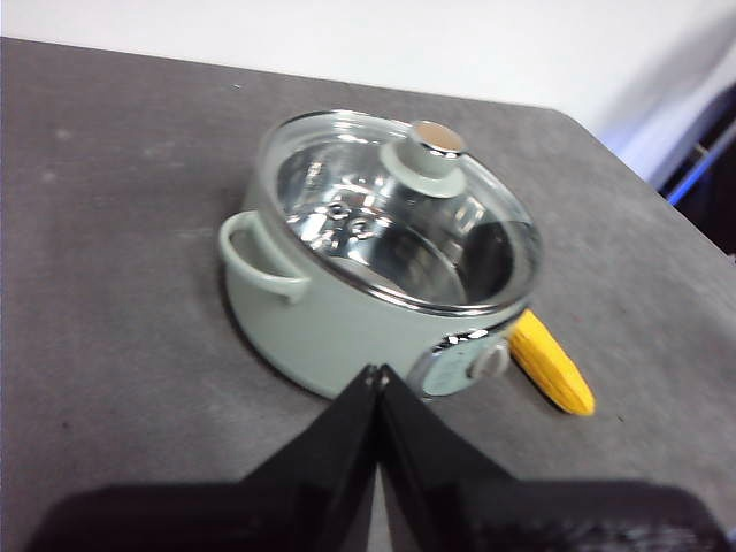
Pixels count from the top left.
After the wrist spins the camera 360 degrees about its viewing axis, where does the yellow corn appear, left or right? right
To blur out the yellow corn for privacy, which half of the image can stay sharp, left or right? left
